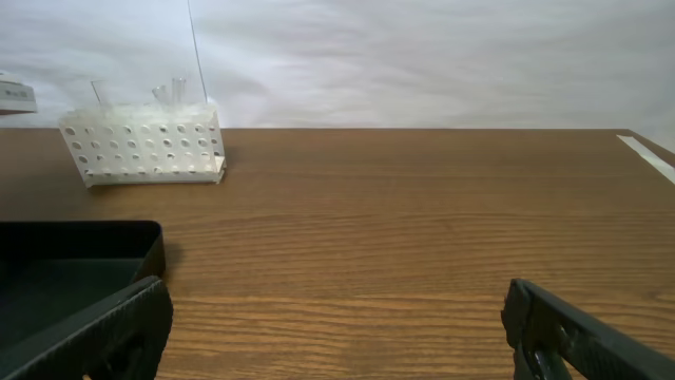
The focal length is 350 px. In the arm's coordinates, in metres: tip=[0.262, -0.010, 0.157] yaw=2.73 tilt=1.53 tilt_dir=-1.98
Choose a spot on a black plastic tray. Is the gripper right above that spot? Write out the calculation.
Black plastic tray: pixel (71, 262)
Going straight down, the gripper lands: below the image
Offset right in the image ≈ -0.264 m
Offset up in the image ≈ 0.179 m
Image right, in the arm's axes = (cos(yaw), sin(yaw)) = (cos(2.73), sin(2.73)) = (-0.916, 0.400)
Image up, in the arm's axes = (-sin(yaw), cos(yaw)) = (-0.400, -0.916)
Move = offset right × image right + offset up × image up = -0.264 × (-0.916, 0.400) + 0.179 × (-0.400, -0.916) = (0.170, -0.270) m
New position = tip + move = (0.262, -0.010) + (0.170, -0.270) = (0.432, -0.280) m
Length of the move = √(0.170² + (-0.270)²) = 0.319 m
Lined up (within 0.02 m)? 0.319 ≥ 0.02, so no
